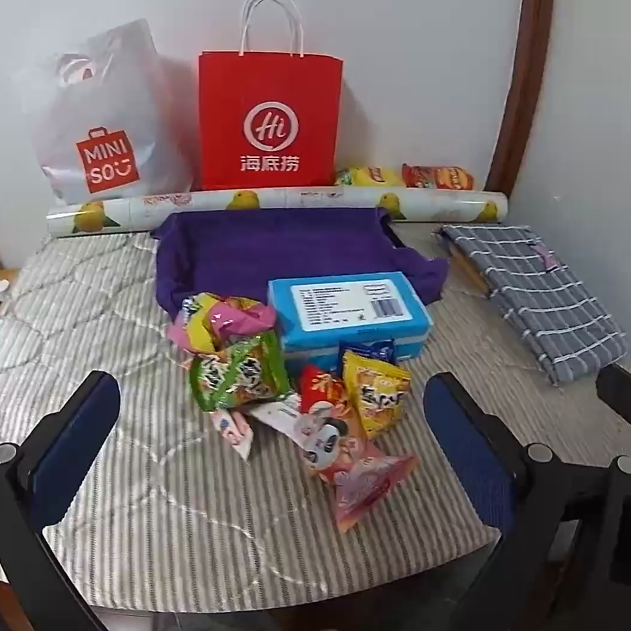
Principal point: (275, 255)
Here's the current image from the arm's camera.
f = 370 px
Question: Estimate the camera-relative 3D coordinates of the green packet. Units: inches. Axes: x right, y down, z forward.
Answer: -0.8, 3.0, 10.7

